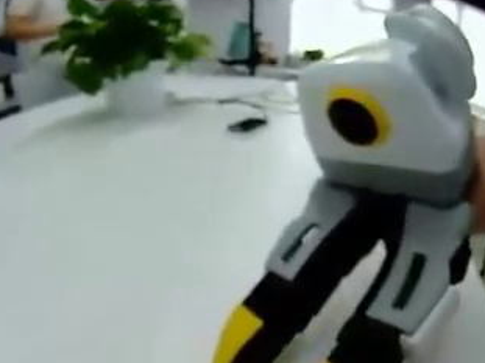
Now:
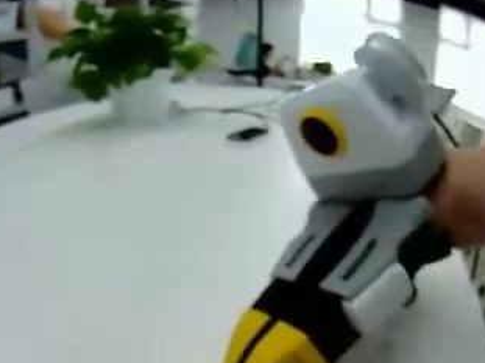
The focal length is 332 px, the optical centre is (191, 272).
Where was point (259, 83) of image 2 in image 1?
[251, 72]
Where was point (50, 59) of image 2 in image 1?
[43, 54]
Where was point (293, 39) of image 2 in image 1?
[284, 28]
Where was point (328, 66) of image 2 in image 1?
[319, 53]
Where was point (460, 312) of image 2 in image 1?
[470, 303]
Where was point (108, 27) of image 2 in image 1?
[101, 19]
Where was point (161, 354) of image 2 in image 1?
[183, 357]
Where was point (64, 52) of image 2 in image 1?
[58, 45]
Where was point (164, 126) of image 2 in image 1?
[160, 119]
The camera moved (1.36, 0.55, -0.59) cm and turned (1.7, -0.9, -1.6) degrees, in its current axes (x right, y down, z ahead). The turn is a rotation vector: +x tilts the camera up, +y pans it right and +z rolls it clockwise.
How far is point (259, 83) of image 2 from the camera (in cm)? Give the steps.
In image 1: (251, 72)
Lens distortion: too large to triangulate
Depth by eye ≈ 179.9 cm
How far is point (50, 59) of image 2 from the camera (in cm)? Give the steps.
In image 1: (43, 54)
Lens distortion: too large to triangulate
Depth by eye ≈ 56.2 cm
